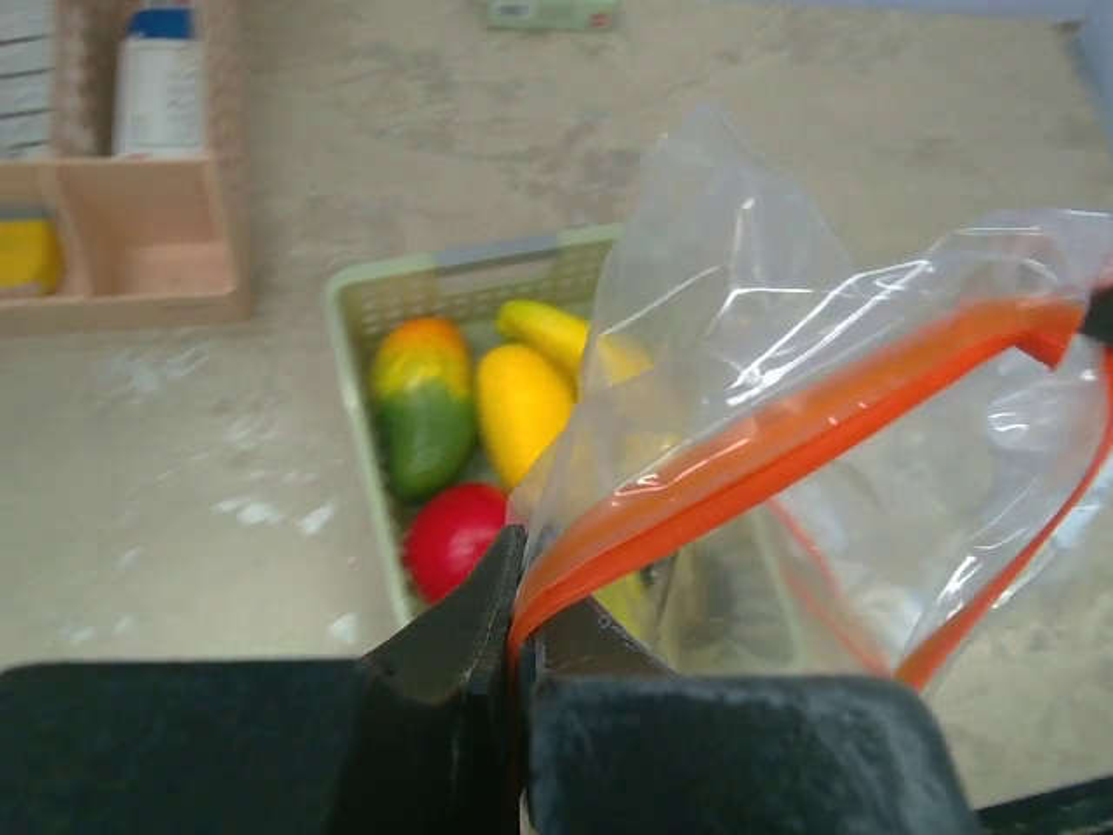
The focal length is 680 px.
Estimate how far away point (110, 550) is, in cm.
39.8
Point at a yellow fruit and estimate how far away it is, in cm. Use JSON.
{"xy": [524, 392], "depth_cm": 41.4}
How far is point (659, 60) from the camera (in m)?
0.596
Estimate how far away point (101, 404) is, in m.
0.421
